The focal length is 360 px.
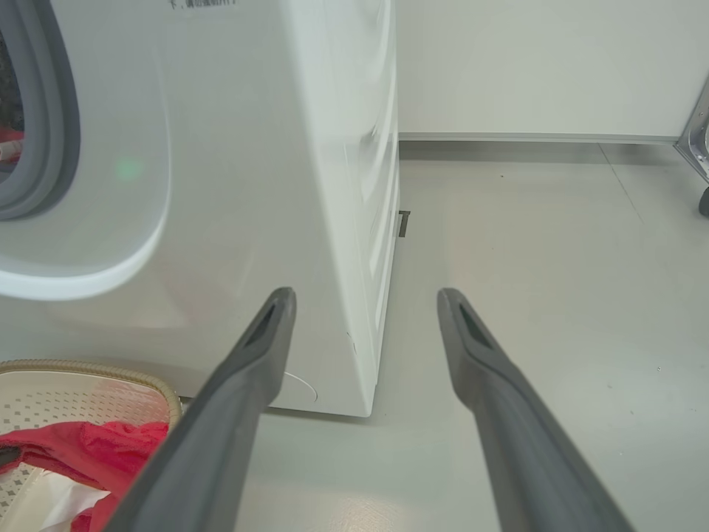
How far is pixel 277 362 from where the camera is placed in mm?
88

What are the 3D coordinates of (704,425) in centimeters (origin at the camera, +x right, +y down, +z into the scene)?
(40.8, 18.6, 39.7)

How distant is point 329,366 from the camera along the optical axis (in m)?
0.344

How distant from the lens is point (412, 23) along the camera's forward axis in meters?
0.668

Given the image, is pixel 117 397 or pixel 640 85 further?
pixel 640 85

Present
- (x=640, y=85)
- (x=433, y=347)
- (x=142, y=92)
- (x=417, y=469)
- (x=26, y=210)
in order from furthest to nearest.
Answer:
(x=640, y=85) > (x=433, y=347) > (x=417, y=469) > (x=26, y=210) > (x=142, y=92)

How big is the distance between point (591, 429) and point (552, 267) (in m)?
0.277

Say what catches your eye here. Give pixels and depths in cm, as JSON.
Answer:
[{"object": "washing machine", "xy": [235, 148], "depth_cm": 19.5}]

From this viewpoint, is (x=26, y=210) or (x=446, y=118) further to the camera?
(x=446, y=118)

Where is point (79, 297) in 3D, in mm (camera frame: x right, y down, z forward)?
(-243, 27, 313)

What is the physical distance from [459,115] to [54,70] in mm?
712

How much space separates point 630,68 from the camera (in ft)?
2.143

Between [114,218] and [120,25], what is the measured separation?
13.7cm

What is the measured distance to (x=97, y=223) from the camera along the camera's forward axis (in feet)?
0.898

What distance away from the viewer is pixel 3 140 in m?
0.322

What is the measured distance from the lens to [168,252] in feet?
0.844

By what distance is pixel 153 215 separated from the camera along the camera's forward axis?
10.06 inches

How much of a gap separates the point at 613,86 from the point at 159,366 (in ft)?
2.840
